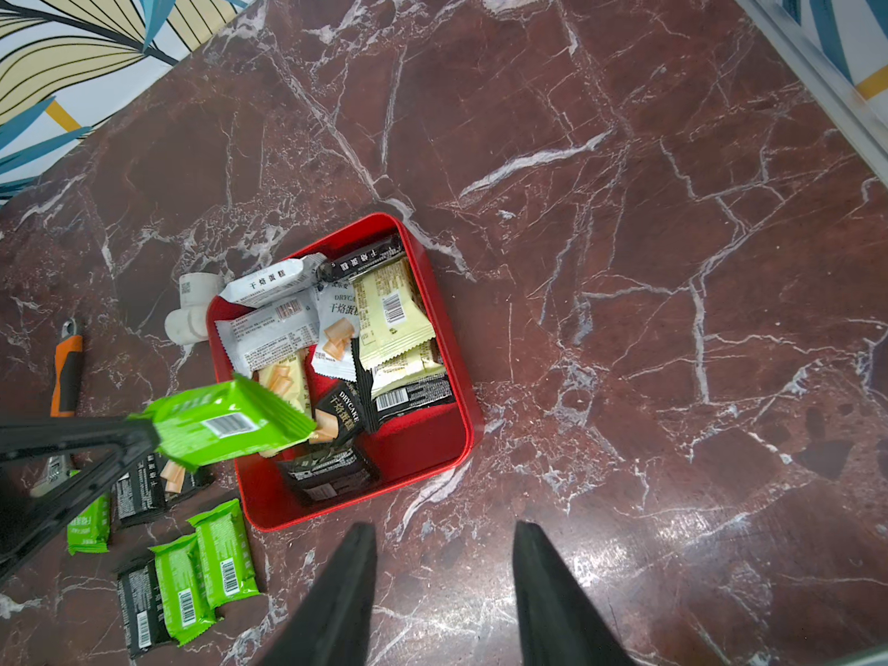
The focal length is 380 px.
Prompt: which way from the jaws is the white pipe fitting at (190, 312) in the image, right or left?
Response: Left

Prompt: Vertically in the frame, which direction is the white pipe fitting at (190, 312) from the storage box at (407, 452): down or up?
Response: Up

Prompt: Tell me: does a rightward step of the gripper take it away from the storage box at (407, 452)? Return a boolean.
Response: True

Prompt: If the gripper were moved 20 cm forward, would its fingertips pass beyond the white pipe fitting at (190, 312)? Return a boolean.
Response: False

